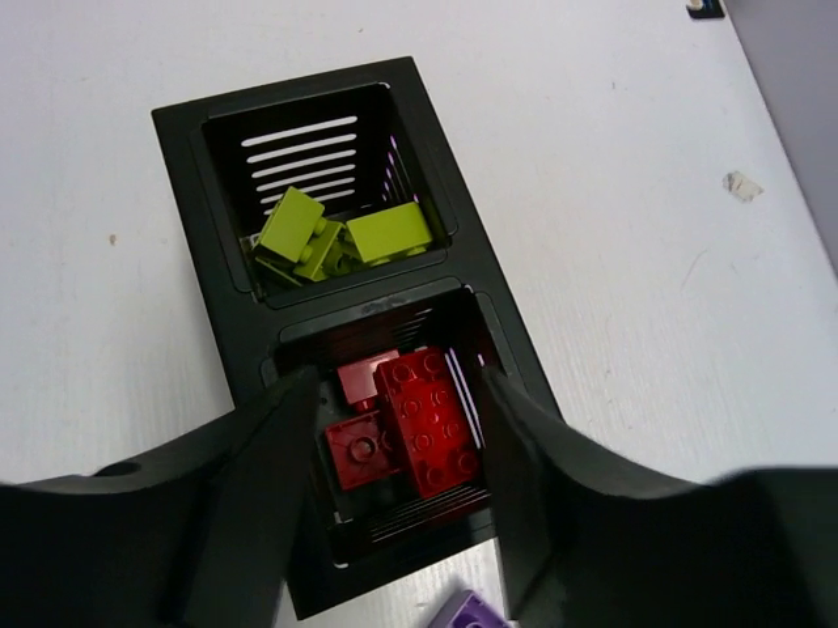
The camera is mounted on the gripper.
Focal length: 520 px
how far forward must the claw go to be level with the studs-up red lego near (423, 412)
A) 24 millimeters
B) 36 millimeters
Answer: B) 36 millimeters
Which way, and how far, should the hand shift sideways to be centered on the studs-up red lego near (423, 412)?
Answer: 8 millimeters to the right
